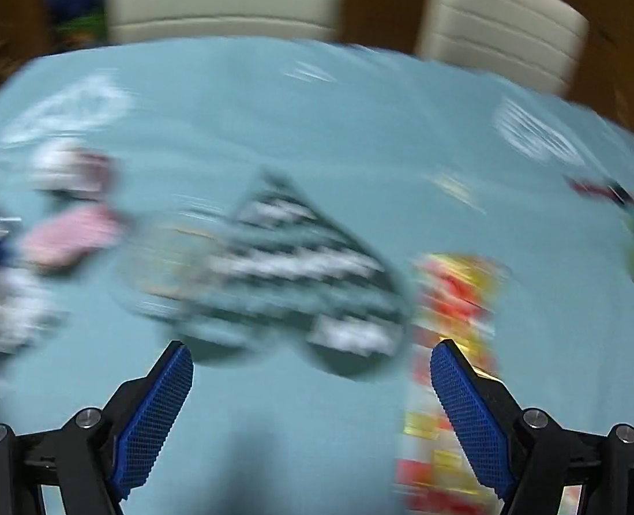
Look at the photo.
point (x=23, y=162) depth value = 25 cm
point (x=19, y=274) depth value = 19 cm
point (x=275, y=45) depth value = 44 cm
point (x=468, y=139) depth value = 36 cm
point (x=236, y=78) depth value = 37 cm
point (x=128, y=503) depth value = 13 cm
